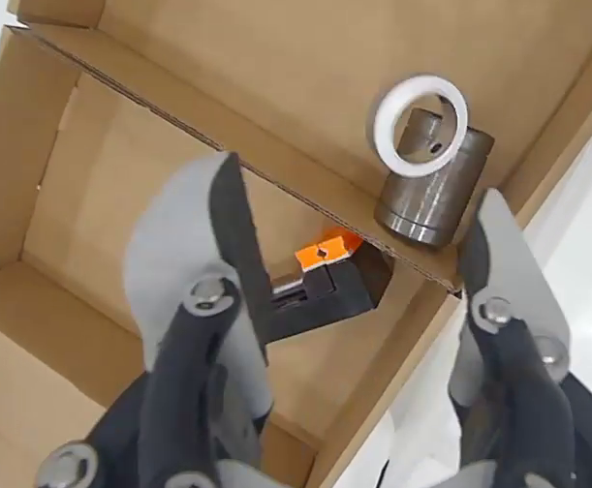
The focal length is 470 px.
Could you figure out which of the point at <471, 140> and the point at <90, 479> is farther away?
The point at <471, 140>.
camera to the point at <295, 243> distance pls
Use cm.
33.9cm.
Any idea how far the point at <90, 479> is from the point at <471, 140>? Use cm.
22.6cm.
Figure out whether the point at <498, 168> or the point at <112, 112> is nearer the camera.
The point at <498, 168>.
